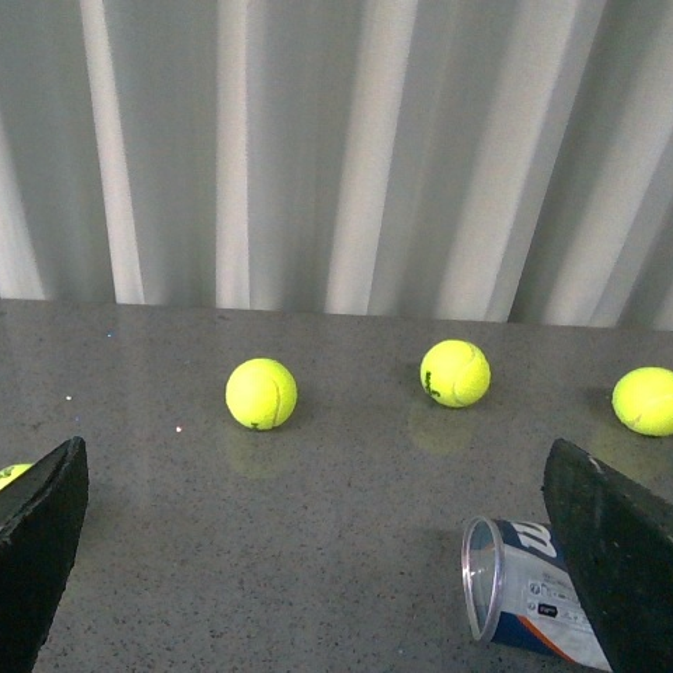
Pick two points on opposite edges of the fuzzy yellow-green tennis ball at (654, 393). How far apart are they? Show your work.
Actual size ≈ 6.6 cm
Edges: (654, 368), (654, 435)
Size in the image = 435 − 368 = 67 px
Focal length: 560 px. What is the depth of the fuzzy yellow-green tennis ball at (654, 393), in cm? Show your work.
Distance = focal length × actual size ÷ size in the image = 560 × 6.6 ÷ 67 = 55.2 cm
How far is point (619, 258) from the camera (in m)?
0.680
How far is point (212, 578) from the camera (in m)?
0.396
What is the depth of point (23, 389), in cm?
57.5
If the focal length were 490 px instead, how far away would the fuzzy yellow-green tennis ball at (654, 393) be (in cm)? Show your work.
Distance = focal length × actual size ÷ size in the image = 490 × 6.6 ÷ 67 = 48.3 cm
